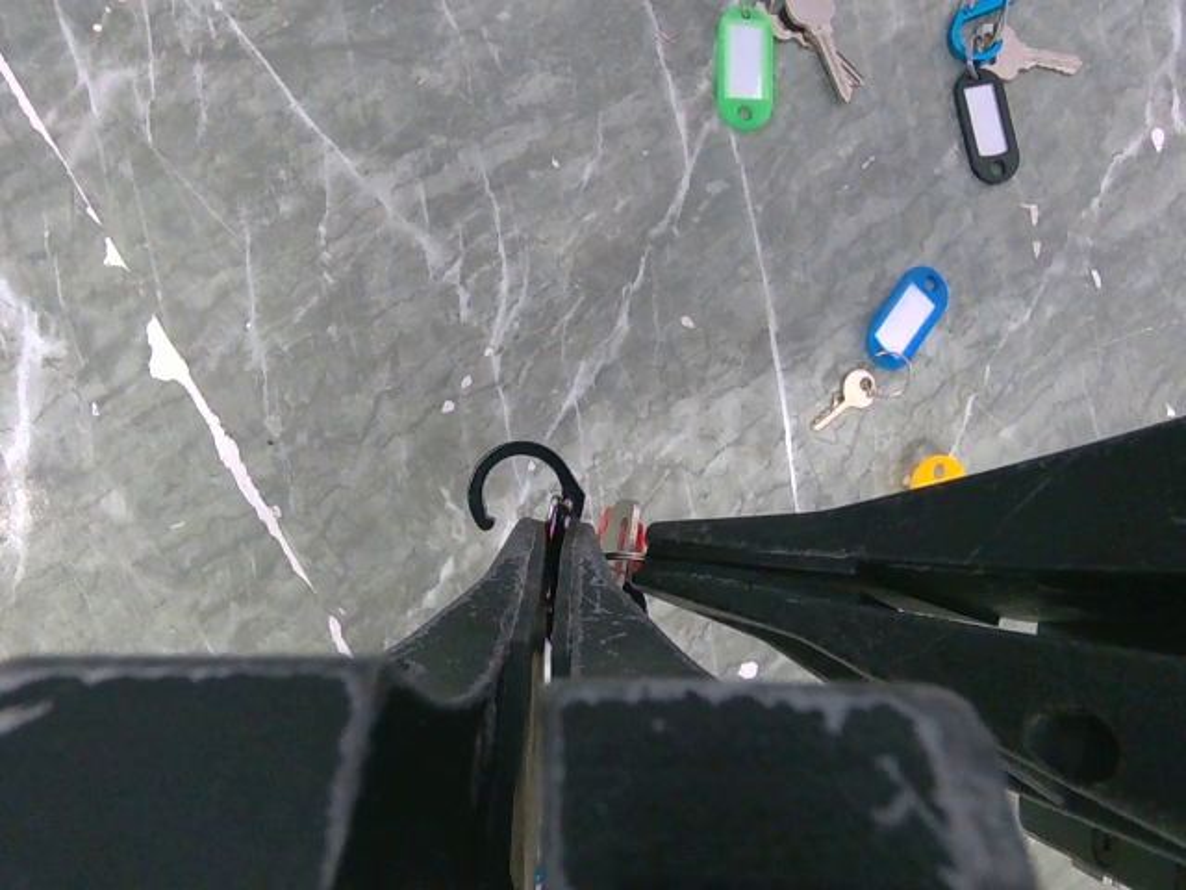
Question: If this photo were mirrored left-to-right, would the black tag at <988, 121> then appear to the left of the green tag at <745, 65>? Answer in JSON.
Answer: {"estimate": "yes"}

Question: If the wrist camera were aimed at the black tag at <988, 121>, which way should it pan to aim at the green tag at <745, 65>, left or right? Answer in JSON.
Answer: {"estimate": "left"}

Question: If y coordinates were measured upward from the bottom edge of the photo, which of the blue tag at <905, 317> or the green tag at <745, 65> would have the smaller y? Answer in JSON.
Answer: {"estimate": "the blue tag"}

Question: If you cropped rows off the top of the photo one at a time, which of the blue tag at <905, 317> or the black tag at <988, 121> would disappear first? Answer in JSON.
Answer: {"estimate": "the black tag"}

